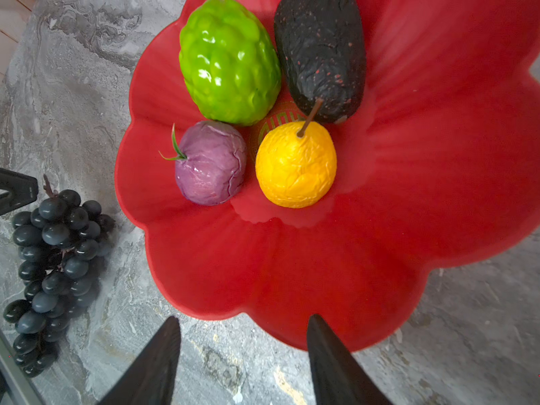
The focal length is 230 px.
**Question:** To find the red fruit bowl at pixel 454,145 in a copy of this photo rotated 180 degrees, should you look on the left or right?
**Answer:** Left.

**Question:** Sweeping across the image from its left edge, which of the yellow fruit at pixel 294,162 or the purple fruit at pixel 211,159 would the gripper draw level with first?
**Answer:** The purple fruit.

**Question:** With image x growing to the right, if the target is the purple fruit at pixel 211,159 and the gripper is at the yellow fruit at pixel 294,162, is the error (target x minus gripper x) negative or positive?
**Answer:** Negative.

